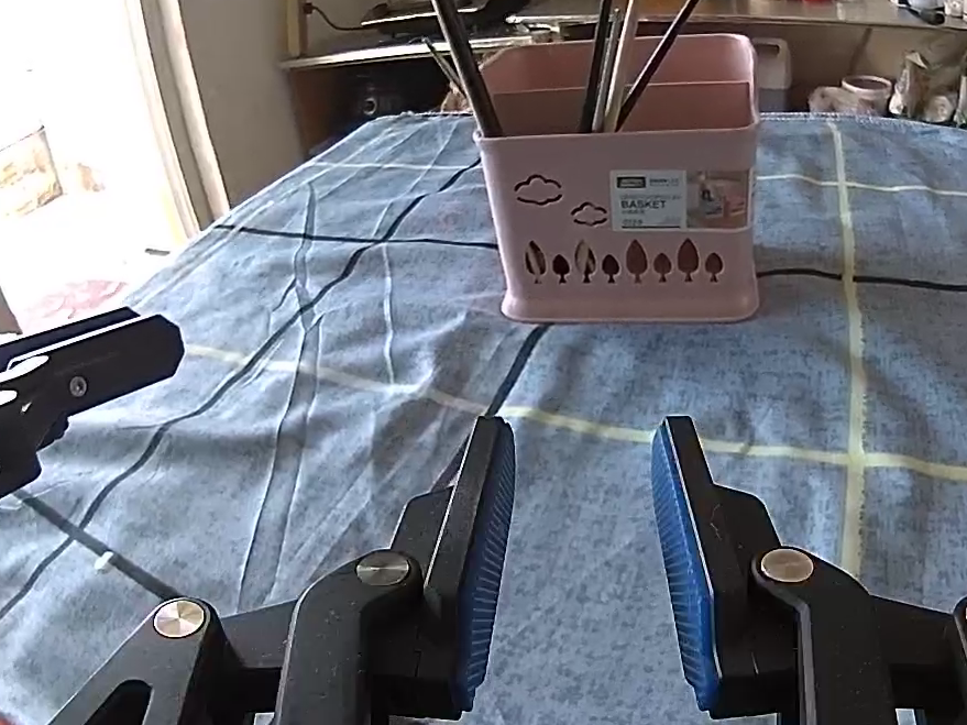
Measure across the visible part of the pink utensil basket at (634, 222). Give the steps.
Real size ≈ 13.9 cm
Edge pixels: (485, 178), (754, 178)
Size in the image = 754 - 485 = 269 px
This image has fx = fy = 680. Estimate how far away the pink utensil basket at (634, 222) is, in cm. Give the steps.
Distance = focal length · real size / size in the image = 680 · 13.9 / 269 = 35.1 cm
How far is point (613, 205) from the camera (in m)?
0.349
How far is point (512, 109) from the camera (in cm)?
37.5
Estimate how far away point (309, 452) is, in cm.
29.8
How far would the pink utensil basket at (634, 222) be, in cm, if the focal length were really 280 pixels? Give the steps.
Distance = focal length · real size / size in the image = 280 · 13.9 / 269 = 14.5 cm
